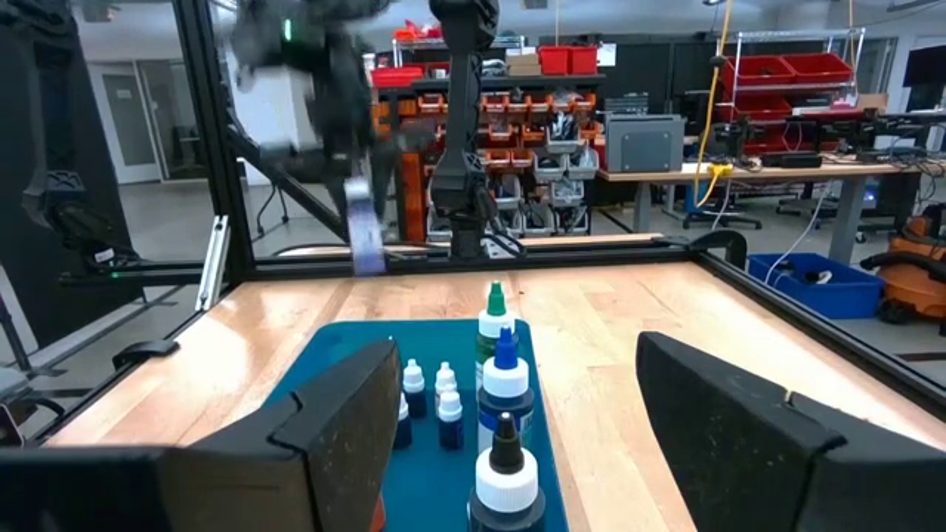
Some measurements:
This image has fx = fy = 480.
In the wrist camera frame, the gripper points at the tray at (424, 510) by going down.
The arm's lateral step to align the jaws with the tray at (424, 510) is 4.3cm to the left.
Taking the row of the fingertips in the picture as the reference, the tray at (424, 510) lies below it.
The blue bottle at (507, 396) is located 18.1cm from the end effector's fingertips.
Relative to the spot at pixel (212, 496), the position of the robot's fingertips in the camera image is higher.
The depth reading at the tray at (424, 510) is 31.3cm.
